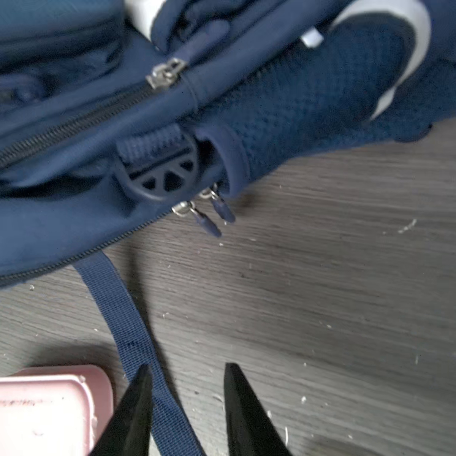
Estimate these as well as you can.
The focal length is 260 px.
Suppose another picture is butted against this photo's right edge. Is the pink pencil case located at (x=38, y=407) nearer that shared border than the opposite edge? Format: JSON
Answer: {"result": "no"}
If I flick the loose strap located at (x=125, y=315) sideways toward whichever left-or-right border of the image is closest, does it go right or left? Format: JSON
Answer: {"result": "left"}
